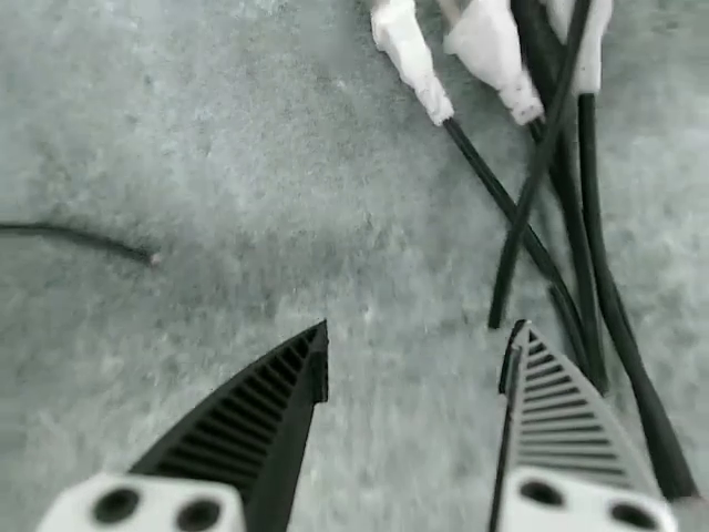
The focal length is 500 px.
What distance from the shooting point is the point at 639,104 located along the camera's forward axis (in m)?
0.168

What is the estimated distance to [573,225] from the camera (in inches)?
6.61

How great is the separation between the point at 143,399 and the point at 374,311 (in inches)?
3.50

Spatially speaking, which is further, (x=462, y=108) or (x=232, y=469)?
(x=462, y=108)

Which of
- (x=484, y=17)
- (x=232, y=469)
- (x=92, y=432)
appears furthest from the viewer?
(x=92, y=432)

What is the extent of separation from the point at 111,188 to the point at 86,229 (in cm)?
1.8

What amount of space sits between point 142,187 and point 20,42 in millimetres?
75

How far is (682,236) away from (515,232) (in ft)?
0.178

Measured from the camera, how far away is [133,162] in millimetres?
183

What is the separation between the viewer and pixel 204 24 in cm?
18.1

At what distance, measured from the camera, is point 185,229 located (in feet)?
0.592

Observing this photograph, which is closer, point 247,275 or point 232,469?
point 232,469

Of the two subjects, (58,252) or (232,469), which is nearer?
(232,469)

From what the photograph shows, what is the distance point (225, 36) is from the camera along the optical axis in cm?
18.0

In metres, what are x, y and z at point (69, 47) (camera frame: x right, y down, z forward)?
(-0.106, -0.082, 0.186)

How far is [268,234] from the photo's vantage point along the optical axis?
177 mm

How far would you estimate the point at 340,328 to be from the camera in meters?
0.174

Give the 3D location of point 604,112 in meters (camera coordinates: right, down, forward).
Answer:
(0.084, -0.052, 0.169)

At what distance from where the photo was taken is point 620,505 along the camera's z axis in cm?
7.2

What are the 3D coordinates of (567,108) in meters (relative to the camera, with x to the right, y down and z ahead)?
(0.071, -0.053, 0.168)

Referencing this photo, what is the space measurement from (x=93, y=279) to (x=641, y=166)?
7.69 inches

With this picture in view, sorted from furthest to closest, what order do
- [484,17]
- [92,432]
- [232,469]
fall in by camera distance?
[92,432] → [484,17] → [232,469]

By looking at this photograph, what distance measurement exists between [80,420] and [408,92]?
0.166m
